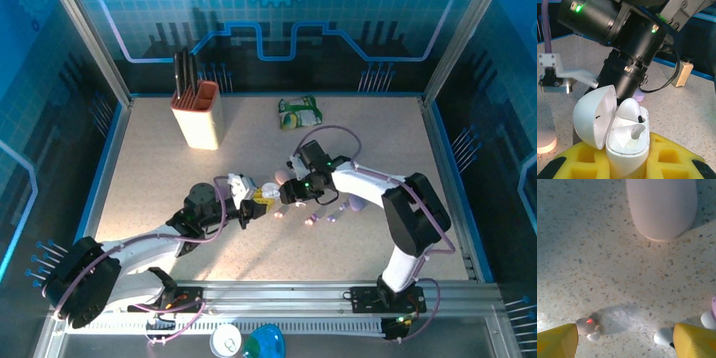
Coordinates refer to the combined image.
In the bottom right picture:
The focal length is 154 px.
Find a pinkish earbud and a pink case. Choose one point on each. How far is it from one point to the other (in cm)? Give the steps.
Pinkish earbud: at (588, 325), depth ≈ 13.9 cm
Pink case: at (661, 206), depth ≈ 9.1 cm
Gap in the image plane ≈ 10.3 cm
Depth gap = 13.9 − 9.1 = 4.8 cm
Total distance = √(gap in the image plane² + depth gap²) = √(10.3² + 4.8²) = 11.4 cm
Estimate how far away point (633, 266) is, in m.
0.129
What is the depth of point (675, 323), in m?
0.120
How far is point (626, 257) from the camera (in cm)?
13.0
